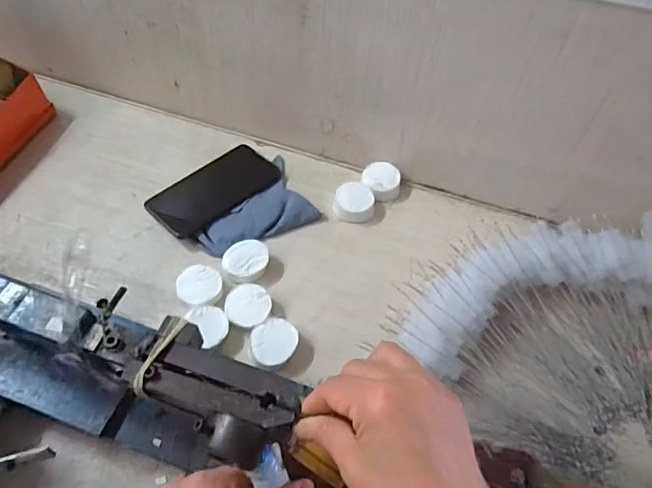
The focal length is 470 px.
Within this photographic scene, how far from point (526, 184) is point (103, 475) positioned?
1.785 feet

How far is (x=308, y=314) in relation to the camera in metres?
0.510

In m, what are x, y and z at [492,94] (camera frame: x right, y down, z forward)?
(0.177, -0.160, 0.502)

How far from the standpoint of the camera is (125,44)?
1.995 feet

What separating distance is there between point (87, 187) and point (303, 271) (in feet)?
0.982

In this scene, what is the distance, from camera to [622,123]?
0.481m

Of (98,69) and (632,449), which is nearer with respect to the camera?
(632,449)

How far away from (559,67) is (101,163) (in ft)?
1.800

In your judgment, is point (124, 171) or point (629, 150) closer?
point (629, 150)

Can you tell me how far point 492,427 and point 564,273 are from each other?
0.600 feet

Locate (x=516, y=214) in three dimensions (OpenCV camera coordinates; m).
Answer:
(0.244, -0.038, 0.607)

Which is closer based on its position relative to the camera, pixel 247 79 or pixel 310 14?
pixel 310 14

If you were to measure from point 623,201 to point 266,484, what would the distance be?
1.605 feet

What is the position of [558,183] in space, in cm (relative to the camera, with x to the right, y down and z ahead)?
(27.5, -7.2, 55.8)

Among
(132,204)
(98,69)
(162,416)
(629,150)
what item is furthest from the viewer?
(98,69)

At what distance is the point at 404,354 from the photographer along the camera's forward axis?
0.296 meters

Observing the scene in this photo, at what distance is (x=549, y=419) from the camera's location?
0.456 m

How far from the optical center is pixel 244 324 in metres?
0.481

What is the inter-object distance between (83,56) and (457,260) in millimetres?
567

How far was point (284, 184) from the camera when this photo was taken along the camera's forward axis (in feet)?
1.996

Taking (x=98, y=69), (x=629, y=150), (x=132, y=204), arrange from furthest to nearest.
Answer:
(x=98, y=69), (x=132, y=204), (x=629, y=150)

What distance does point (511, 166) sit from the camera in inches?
22.30

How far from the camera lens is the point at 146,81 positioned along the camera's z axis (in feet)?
2.123
